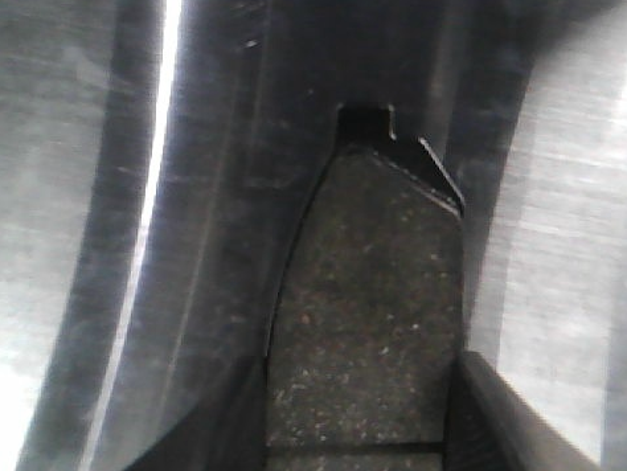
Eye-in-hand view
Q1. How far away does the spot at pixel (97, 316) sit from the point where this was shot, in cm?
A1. I'd say 18.4 cm.

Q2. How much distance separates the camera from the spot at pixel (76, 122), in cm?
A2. Estimated at 17.8 cm.

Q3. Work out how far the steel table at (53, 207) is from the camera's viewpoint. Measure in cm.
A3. Maybe 18.1 cm.

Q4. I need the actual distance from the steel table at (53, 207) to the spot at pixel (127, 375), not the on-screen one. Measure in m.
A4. 0.050 m

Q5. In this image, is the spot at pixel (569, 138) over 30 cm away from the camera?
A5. No

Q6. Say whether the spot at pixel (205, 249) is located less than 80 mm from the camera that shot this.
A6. No

